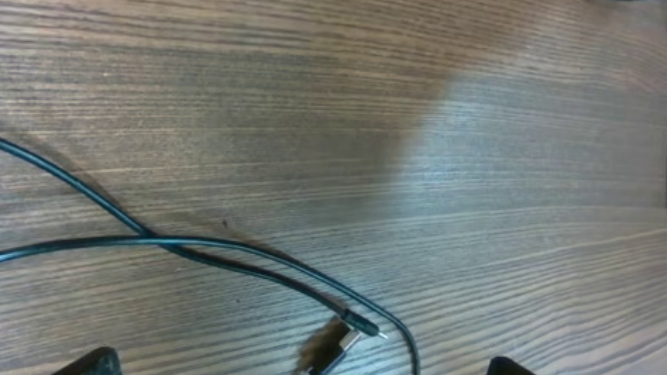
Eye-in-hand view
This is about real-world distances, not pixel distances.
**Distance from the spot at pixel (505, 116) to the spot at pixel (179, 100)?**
It's about 19.6 centimeters.

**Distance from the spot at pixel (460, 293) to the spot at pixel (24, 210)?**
It's about 24.4 centimeters.

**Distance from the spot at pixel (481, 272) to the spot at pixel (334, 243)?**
It's about 12.2 centimeters.

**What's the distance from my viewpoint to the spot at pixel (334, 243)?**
Its depth is about 23.3 centimeters.

